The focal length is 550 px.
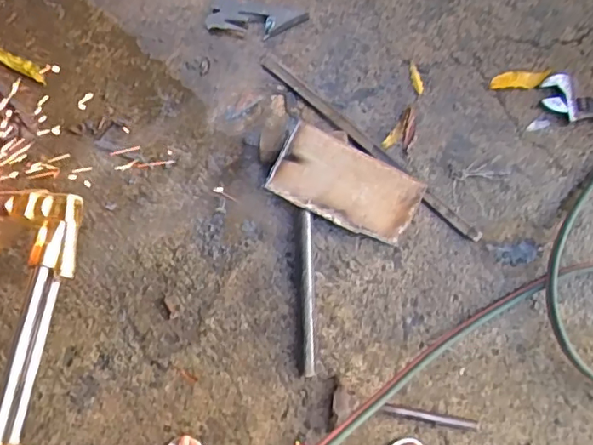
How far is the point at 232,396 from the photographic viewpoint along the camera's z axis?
100.4cm

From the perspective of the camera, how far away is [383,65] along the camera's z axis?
1.026 m

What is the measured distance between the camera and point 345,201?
97.5 cm

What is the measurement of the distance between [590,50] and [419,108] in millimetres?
323

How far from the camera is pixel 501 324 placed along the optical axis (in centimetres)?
101.0

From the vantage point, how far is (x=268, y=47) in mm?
1023

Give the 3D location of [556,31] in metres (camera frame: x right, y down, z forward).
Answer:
(0.475, -0.348, 1.006)

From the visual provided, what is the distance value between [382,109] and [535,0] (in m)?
0.341

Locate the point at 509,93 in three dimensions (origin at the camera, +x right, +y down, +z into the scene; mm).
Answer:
(392, -238, 1017)

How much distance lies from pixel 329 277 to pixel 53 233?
27.48 inches

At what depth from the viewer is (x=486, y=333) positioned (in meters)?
1.008

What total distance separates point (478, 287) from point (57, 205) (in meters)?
0.821

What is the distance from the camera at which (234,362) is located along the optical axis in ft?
3.304

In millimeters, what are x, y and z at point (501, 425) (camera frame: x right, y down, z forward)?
(372, 369, 999)

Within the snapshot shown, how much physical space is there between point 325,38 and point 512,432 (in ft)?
2.622

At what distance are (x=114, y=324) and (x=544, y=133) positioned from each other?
858 mm

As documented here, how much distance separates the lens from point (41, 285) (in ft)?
1.151

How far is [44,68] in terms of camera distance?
3.321 ft
